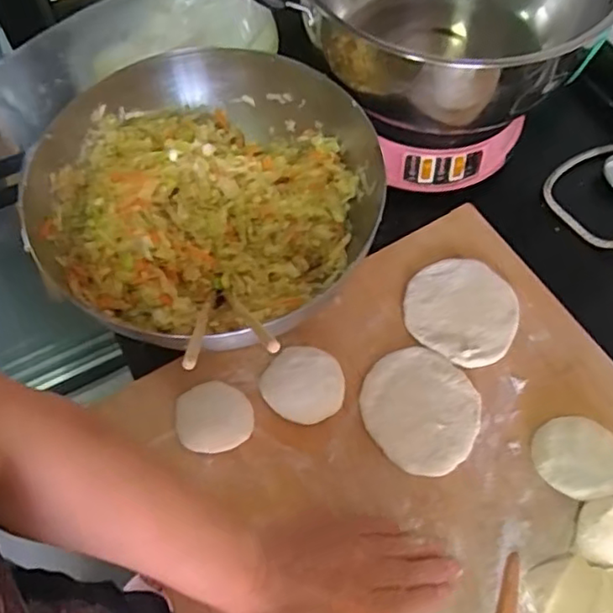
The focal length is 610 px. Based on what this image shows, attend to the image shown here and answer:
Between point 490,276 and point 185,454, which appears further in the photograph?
point 490,276

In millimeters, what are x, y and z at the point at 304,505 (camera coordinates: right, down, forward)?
(-2, 152, 465)

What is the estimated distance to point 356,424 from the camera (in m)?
0.49

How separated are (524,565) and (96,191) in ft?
1.48

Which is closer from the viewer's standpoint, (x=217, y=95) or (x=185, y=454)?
(x=185, y=454)

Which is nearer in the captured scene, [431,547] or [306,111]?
[431,547]

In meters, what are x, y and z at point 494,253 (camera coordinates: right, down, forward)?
(0.169, -0.048, 0.553)

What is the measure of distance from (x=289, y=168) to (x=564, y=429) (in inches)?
12.37

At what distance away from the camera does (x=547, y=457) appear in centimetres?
46.5

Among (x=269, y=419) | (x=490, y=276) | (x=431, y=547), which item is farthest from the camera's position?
(x=490, y=276)

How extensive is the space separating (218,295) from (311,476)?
172mm

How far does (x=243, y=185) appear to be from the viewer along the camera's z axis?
536 millimetres

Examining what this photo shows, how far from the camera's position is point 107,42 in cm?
56.6

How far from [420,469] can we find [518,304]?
171 millimetres

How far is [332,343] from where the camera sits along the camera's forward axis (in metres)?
0.52

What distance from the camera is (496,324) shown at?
1.712ft

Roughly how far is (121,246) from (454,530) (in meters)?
0.34

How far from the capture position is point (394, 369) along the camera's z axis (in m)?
0.51

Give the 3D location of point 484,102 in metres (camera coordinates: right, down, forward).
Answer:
(0.143, -0.165, 0.494)

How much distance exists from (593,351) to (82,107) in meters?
0.48

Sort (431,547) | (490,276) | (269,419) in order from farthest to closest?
(490,276) > (269,419) > (431,547)

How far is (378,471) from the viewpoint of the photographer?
0.47 metres

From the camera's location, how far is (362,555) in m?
0.41
